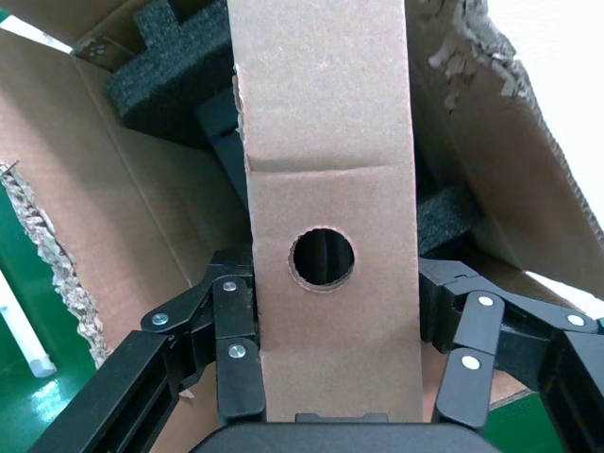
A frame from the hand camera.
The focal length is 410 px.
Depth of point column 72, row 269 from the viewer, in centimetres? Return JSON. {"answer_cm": 27.4}
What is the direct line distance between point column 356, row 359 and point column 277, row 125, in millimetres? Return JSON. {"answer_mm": 77}
